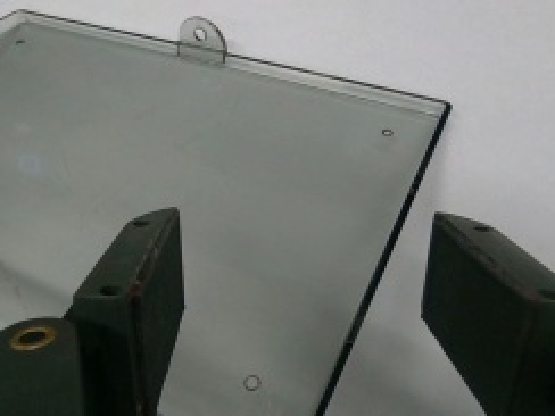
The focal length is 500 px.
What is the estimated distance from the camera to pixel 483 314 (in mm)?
77

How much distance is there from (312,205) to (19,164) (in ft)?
0.35

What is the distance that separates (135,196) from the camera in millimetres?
160

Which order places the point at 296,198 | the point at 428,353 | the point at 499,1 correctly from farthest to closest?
the point at 499,1 > the point at 296,198 > the point at 428,353

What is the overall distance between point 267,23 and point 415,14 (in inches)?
2.12

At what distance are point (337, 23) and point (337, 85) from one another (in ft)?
0.10

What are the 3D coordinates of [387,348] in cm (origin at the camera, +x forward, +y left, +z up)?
(12.6, -2.8, -3.6)

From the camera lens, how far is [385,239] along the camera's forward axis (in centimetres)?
14.1

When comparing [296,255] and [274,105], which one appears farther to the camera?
[274,105]

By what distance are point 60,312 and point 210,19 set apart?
4.87 inches

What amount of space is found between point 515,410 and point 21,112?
18.8cm

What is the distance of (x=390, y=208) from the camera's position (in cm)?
14.6

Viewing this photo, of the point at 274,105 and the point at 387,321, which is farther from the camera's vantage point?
the point at 274,105

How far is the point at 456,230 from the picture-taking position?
0.09m

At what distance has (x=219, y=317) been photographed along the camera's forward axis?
136mm

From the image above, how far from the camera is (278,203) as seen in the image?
0.498 ft

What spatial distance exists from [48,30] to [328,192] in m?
0.14

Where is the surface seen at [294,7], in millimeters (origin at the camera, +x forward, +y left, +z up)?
(193, -6, 76)

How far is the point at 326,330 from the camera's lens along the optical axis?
130 mm

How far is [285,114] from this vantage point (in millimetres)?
168

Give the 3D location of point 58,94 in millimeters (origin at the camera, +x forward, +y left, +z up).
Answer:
(188, 84, 43)

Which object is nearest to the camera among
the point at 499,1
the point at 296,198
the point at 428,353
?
the point at 428,353

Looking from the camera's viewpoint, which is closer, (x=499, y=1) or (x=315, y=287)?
(x=315, y=287)
